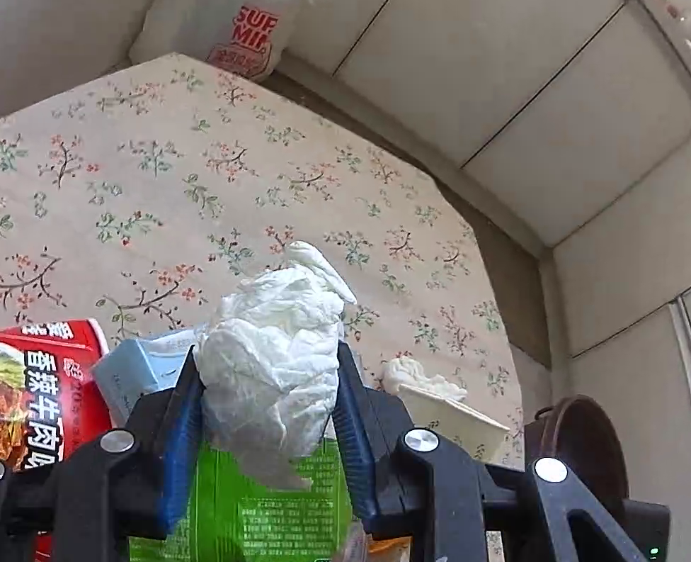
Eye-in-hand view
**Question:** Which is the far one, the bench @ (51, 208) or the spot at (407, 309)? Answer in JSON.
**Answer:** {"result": "spot at (407, 309)"}

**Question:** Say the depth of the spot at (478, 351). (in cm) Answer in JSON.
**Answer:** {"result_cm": 46.2}

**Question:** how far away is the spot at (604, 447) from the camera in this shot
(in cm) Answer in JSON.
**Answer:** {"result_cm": 53.2}

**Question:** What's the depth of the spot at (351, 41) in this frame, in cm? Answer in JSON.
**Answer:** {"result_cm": 87.6}

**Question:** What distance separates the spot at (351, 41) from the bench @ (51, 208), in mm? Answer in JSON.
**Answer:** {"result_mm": 820}

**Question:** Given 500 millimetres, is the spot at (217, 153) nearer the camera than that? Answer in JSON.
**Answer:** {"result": true}

